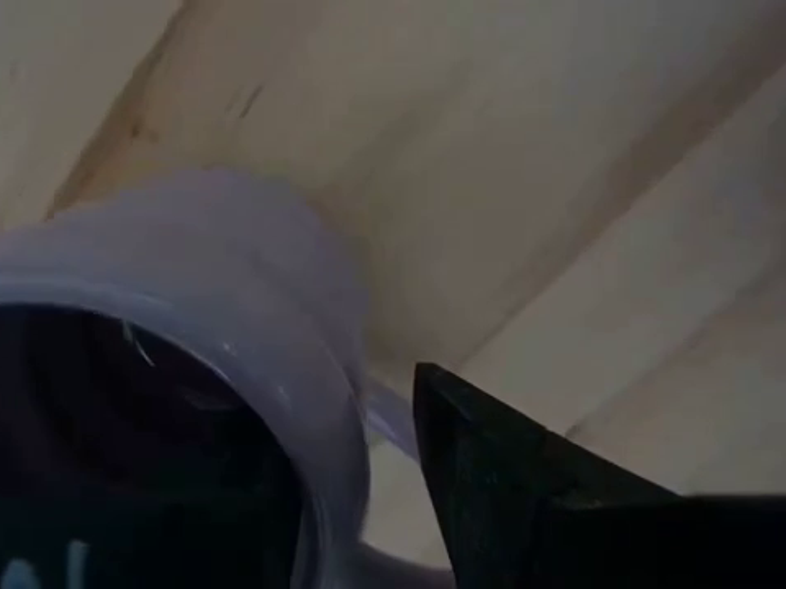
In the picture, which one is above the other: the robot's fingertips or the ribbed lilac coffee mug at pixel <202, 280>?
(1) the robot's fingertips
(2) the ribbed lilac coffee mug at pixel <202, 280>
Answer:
2
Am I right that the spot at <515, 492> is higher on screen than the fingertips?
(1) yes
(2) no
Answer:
2
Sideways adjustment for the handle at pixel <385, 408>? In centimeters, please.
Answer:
right: 1.3 centimeters
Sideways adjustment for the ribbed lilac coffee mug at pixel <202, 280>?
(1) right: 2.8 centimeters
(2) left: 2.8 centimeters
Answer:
2
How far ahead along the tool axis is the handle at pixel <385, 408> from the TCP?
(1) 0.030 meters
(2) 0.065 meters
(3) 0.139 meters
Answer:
2
